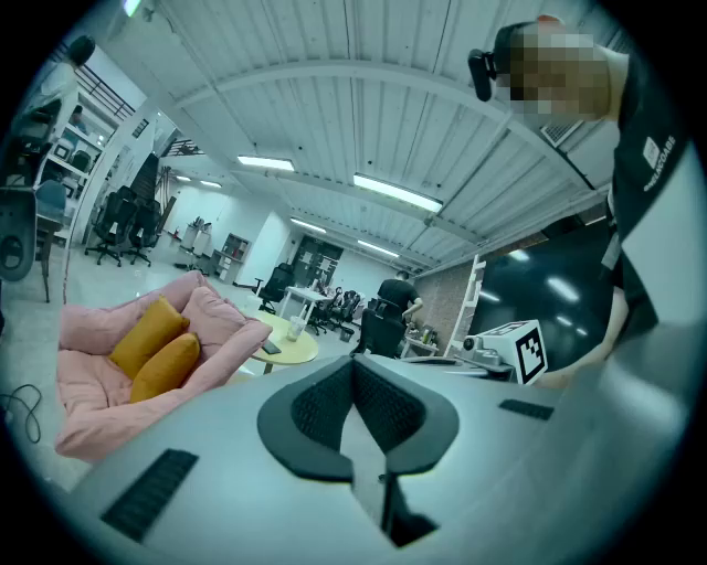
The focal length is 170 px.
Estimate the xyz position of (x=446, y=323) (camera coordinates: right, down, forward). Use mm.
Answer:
(1813, 861, 2824)

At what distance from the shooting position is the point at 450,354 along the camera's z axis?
1.429 m

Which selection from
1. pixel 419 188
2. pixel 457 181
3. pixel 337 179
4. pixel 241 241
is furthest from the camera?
pixel 241 241

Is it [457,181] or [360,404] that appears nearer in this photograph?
[360,404]

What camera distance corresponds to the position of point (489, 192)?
1.662 meters

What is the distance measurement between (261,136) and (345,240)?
3342 mm

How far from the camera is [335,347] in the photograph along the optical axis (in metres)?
3.121

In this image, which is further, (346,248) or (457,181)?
(346,248)

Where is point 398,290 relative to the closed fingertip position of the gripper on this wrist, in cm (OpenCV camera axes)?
(55.8, 9.5, 181.7)

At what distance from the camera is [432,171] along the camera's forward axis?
1.836 metres

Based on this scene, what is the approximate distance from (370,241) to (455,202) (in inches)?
109.37

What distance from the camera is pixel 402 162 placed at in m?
1.900

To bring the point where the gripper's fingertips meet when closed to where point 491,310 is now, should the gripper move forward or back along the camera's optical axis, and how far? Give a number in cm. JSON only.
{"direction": "forward", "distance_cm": 76.5}

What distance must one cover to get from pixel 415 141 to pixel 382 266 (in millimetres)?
3610

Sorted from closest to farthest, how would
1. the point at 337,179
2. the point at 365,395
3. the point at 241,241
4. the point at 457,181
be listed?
the point at 365,395 < the point at 457,181 < the point at 337,179 < the point at 241,241

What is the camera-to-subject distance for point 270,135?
6.549 ft

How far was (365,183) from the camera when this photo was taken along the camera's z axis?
6.810ft

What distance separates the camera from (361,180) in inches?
79.70

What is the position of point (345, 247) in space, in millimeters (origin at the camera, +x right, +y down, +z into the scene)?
(-158, -916, 4911)

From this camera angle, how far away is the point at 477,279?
5.127ft

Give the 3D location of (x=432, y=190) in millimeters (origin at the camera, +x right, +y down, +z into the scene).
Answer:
(1226, -1320, 2177)

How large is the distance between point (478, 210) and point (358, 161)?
1.974 metres

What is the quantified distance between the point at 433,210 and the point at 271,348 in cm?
236.5

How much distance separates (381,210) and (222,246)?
173.19 inches

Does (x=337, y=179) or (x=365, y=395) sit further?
(x=337, y=179)

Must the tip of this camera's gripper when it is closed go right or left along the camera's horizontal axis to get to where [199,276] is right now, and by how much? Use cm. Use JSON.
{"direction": "left", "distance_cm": 77.0}

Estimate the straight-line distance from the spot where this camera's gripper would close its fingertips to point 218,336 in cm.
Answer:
65.3
